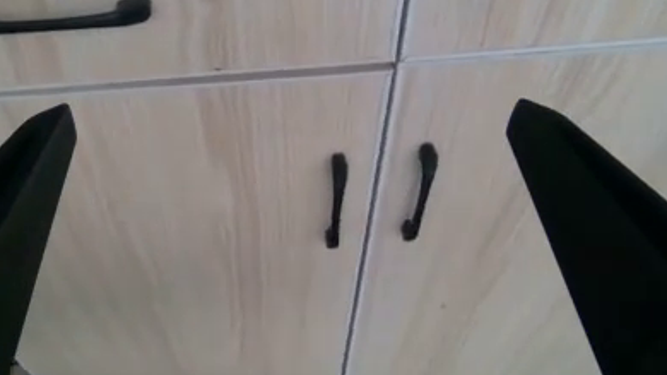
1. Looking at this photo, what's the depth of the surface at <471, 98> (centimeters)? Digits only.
42.8
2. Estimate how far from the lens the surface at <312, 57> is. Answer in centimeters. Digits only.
36.6
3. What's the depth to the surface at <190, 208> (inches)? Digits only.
18.6
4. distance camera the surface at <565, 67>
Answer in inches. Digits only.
16.8
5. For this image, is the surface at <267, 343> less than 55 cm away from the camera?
No.
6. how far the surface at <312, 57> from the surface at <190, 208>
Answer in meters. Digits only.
0.184
